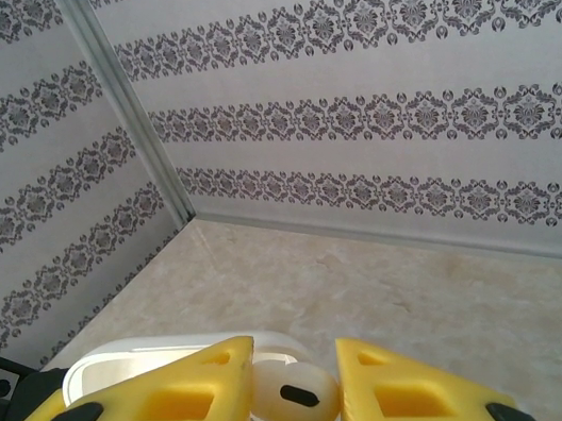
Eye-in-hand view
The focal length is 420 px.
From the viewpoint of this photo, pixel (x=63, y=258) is 769 mm away.
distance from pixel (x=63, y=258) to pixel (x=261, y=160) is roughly 402 mm
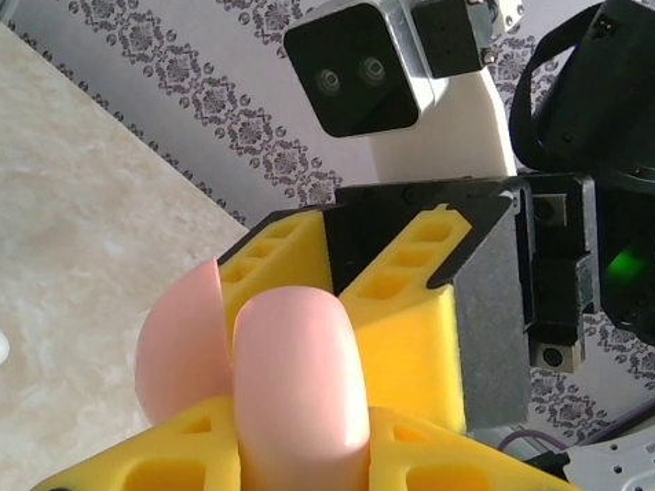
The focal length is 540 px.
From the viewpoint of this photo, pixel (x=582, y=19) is 214 mm away.
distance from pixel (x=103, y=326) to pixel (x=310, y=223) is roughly 309 mm
